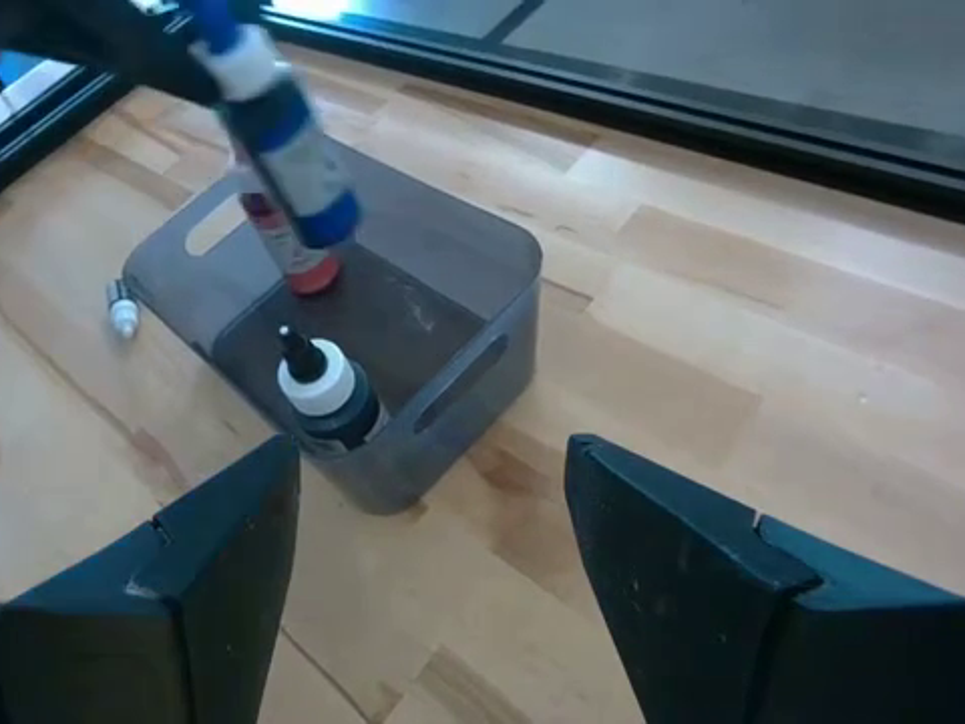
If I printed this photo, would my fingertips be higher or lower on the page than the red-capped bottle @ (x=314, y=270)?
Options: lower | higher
lower

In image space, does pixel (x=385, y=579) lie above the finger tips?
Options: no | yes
no

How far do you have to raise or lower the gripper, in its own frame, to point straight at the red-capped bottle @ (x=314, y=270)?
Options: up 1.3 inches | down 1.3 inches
down 1.3 inches

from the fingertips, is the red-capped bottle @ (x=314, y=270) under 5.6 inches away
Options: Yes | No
No

